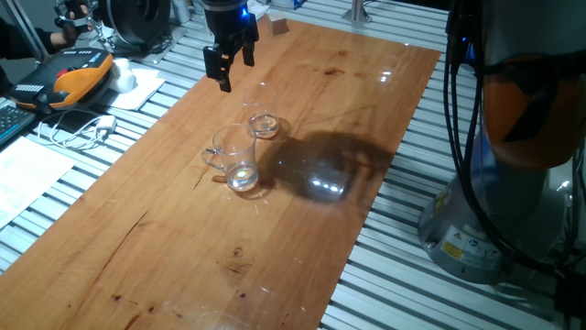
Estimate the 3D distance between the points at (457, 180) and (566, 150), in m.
0.23
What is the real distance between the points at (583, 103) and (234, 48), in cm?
53.4
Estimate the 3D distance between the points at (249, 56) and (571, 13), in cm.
55.8
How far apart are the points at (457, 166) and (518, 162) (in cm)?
20.2
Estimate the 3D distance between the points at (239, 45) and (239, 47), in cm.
0.4
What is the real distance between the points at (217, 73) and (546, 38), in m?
0.50
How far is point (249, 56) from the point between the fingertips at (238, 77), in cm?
4.9
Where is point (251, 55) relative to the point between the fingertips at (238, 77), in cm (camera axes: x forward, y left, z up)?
0.3, -2.5, 4.4
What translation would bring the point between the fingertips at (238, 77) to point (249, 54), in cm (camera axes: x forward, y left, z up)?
0.4, -2.1, 4.6
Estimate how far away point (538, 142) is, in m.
0.48
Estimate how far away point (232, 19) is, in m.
0.71
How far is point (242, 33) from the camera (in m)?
0.77
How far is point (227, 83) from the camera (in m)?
0.79
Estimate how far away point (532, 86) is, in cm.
46.5
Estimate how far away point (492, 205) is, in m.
0.65
